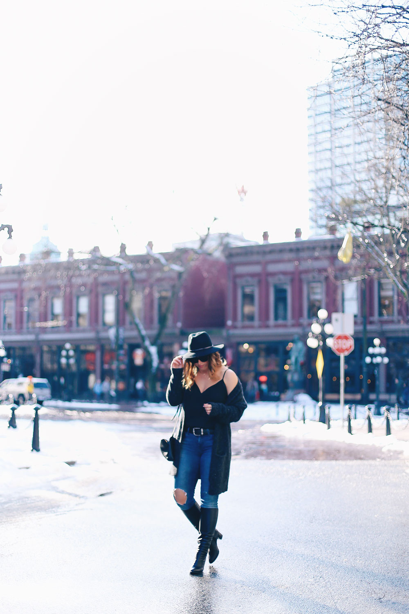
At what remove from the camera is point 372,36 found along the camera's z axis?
9.20 meters

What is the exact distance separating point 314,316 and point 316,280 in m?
2.26

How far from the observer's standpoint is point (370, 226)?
67.8ft

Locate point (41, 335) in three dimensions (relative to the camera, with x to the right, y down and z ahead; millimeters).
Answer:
(-12643, 2173, 52156)

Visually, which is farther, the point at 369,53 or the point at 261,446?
the point at 261,446

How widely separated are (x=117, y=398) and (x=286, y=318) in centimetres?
1260

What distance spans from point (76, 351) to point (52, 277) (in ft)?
41.6

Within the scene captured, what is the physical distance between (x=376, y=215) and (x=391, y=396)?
1512 centimetres

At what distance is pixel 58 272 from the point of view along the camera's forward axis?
128ft

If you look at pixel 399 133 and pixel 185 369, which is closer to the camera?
pixel 185 369

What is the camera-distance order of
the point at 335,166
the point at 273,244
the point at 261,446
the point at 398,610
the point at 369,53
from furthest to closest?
the point at 273,244 > the point at 335,166 > the point at 261,446 > the point at 369,53 > the point at 398,610

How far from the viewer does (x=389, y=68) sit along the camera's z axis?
32.6 feet

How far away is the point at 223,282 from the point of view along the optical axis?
151 feet

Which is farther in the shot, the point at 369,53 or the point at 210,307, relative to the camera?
the point at 210,307

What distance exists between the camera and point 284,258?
43.2 meters

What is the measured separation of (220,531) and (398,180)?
8835 mm

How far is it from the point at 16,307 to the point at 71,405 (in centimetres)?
1498

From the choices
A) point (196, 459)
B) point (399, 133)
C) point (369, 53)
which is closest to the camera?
point (196, 459)

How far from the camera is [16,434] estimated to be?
57.4 ft

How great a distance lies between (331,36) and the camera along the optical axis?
30.9 ft

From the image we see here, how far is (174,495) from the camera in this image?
585cm

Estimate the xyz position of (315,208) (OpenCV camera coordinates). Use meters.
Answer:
(4.08, -3.60, 24.72)

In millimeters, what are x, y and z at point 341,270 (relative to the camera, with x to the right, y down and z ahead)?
(8342, -2225, 40875)
